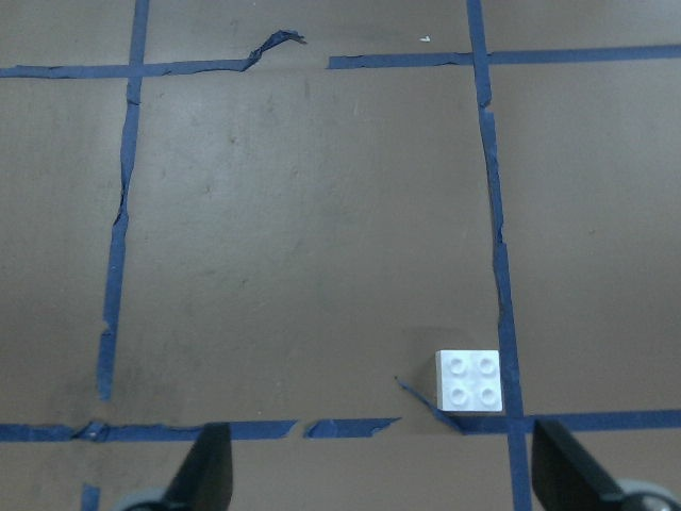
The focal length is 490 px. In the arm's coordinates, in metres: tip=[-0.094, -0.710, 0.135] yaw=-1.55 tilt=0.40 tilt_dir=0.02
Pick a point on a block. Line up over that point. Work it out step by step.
Block: pixel (469, 377)
Spot straight below the gripper: (366, 419)
Gap right in the picture ≈ 0.056 m
Gap up in the picture ≈ 0.021 m
Picture right, in the arm's axes = (cos(yaw), sin(yaw)) = (cos(-1.55), sin(-1.55)) = (0.021, -1.000)
Picture up, in the arm's axes = (-sin(yaw), cos(yaw)) = (1.000, 0.021)
Move = gap right × picture right + gap up × picture up = 0.056 × (0.021, -1.000) + 0.021 × (1.000, 0.021) = (0.022, -0.056) m
Goal = tip + move = (-0.094, -0.710) + (0.022, -0.056) = (-0.072, -0.766) m
Length of the move = √(0.022² + (-0.056)²) = 0.060 m
Already lined up (within 0.02 m)? 0.060 ≥ 0.02, so no
